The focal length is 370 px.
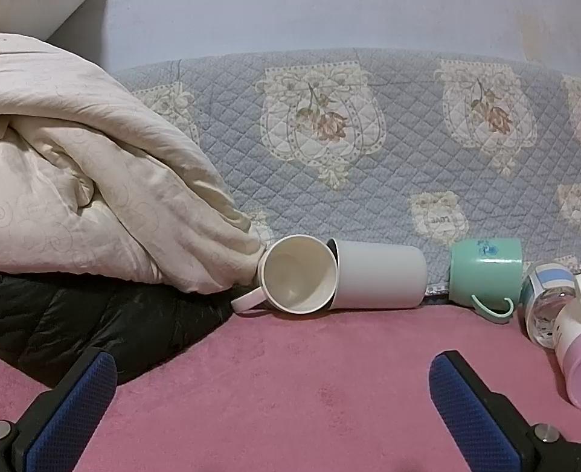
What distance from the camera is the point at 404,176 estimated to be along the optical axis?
21.28 inches

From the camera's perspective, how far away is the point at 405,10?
585 millimetres

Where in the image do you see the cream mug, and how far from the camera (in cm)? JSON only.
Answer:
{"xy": [299, 274], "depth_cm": 39.5}

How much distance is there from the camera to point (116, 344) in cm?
26.3

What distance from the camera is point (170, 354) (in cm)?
30.1

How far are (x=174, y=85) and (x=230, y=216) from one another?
0.915 feet

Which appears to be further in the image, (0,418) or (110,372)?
(0,418)

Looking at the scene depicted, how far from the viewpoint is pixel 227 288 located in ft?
1.276

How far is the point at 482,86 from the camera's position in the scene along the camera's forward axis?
1.751ft

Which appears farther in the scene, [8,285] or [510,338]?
[510,338]

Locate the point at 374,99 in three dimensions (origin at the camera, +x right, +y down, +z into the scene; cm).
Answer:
(13.1, -21.1, 54.2)

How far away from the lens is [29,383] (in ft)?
0.788

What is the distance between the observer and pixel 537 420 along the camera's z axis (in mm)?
207

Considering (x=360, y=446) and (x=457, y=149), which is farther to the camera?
(x=457, y=149)

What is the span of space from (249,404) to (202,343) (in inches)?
4.08

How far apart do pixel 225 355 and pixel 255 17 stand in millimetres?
577

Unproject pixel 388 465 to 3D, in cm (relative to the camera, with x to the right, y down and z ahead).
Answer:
(5.9, 13.3, 18.2)

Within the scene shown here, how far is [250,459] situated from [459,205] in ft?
1.562
